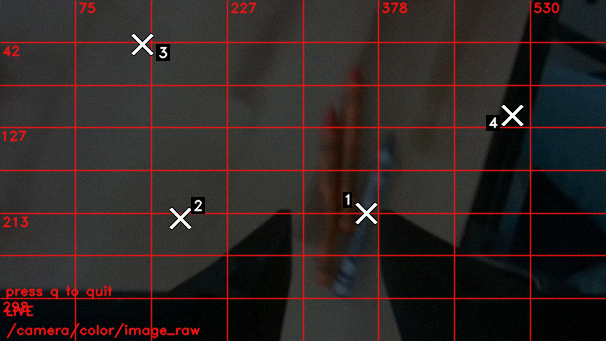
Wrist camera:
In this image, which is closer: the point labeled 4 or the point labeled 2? The point labeled 2
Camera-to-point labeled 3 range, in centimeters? 16.2 centimeters
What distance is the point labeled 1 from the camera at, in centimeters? 17.4 centimeters
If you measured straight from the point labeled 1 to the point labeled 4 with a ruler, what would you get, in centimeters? 11.5 centimeters
